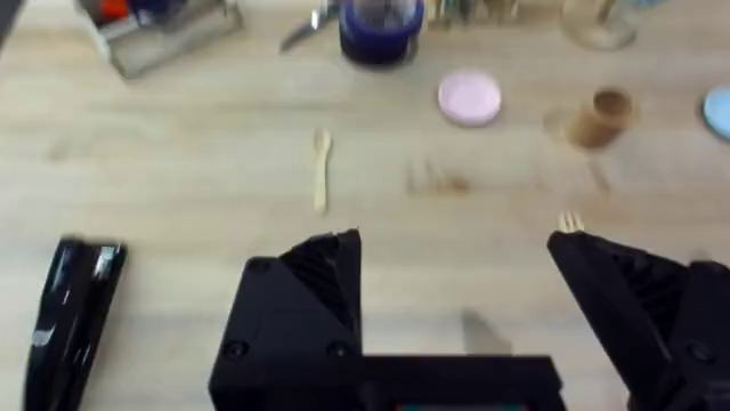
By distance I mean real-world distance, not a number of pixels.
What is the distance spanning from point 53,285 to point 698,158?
2.336 ft

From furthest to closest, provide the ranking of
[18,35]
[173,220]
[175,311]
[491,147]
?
[18,35], [491,147], [173,220], [175,311]

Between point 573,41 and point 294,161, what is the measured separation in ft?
1.396

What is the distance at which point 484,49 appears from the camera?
578 millimetres

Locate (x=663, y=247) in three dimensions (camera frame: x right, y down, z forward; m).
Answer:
(0.331, 0.041, 0.455)

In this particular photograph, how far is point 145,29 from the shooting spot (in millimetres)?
538

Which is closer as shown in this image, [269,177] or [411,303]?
[411,303]

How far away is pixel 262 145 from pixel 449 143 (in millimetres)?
230

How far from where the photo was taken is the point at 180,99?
0.540 meters

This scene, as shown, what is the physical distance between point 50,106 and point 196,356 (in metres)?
0.385

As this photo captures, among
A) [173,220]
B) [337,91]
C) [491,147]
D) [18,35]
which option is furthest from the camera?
[18,35]

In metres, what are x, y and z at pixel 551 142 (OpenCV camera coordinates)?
(0.234, -0.083, 0.512)

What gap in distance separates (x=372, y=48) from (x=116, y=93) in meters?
0.338

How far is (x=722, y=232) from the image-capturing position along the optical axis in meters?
0.462

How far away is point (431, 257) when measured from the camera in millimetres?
452

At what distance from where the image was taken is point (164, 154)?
504 mm

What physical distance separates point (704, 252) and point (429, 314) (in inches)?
12.26

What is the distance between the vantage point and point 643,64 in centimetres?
56.5

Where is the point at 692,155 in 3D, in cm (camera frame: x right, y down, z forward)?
(40.1, -6.5, 50.3)

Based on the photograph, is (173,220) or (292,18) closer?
(173,220)

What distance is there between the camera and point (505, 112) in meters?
0.531

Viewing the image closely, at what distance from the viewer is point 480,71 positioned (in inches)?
22.08
